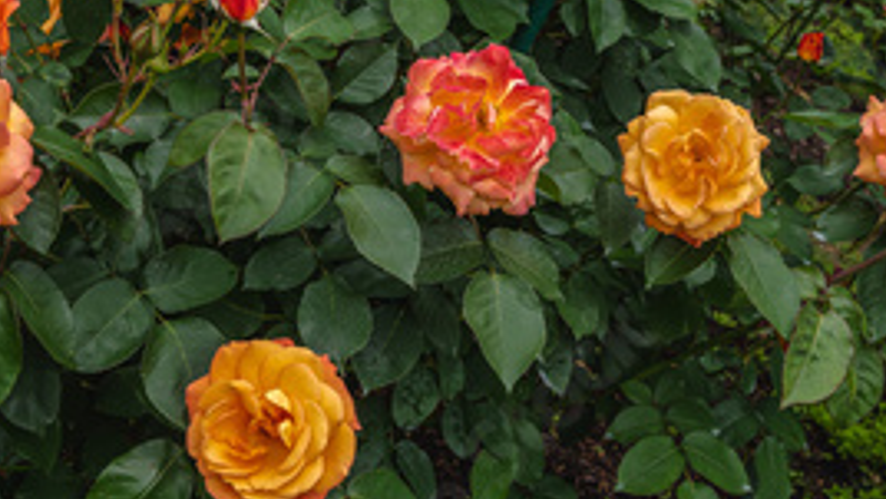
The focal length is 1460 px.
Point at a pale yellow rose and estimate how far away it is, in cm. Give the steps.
Position in the image: (695, 163)
Opposite edges: (656, 94), (728, 229)
Size in pixels = √((728 − 656)² + (229 − 94)²) = 153 px
Actual size ≈ 8.0 cm
Depth = focal length × actual size / size in pixels = 1460 × 8.0 / 153 = 76.3 cm
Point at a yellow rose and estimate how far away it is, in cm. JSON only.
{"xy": [272, 427], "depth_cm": 68.3}
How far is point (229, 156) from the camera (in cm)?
72.7
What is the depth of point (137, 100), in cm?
78.0
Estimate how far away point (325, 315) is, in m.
0.77
